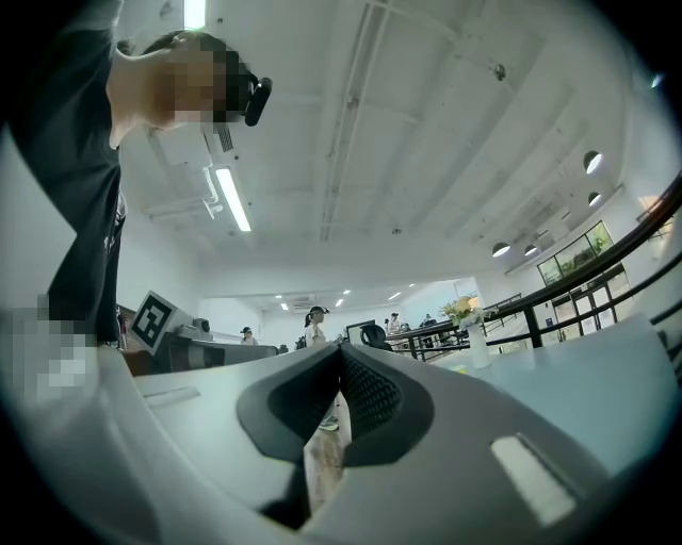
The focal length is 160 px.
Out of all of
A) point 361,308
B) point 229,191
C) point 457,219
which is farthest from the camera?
point 361,308

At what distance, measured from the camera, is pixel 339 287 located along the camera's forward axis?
12.138ft

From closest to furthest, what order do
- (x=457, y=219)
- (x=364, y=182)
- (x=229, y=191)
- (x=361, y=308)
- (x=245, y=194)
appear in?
(x=229, y=191) → (x=245, y=194) → (x=364, y=182) → (x=457, y=219) → (x=361, y=308)

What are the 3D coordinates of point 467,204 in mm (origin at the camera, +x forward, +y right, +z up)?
(3562, 3376, 1729)

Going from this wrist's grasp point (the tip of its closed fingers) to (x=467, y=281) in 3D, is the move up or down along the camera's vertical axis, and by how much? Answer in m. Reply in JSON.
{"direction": "down", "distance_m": 0.403}

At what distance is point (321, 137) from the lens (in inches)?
74.53

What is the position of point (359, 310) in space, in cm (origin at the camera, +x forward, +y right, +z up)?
(576.1, 63.5, -151.6)

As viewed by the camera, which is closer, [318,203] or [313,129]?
[313,129]

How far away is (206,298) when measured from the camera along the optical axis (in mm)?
3106

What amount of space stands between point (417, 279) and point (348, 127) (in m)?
3.781

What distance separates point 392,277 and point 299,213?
105.99 inches

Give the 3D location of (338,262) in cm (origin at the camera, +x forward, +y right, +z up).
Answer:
(392.8, -9.5, 15.7)

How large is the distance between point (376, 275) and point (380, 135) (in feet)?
9.689

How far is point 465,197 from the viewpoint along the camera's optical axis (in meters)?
3.337

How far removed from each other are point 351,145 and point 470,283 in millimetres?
5685

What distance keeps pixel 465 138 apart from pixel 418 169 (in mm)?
1112

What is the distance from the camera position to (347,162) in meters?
2.219

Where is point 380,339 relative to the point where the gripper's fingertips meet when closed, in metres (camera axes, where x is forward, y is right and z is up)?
(1.059, 0.304, -0.487)

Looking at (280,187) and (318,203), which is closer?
(280,187)

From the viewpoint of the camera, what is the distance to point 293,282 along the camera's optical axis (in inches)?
139.93

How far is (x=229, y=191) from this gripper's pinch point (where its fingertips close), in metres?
2.425

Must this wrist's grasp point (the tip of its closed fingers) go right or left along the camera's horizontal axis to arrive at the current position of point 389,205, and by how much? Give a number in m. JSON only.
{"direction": "right", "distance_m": 1.093}

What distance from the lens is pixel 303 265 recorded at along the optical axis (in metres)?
3.743

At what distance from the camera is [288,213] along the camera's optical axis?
3130 millimetres

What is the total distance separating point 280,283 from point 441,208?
14.421 ft

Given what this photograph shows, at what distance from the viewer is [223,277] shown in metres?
3.287

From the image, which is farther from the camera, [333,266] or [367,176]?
[333,266]
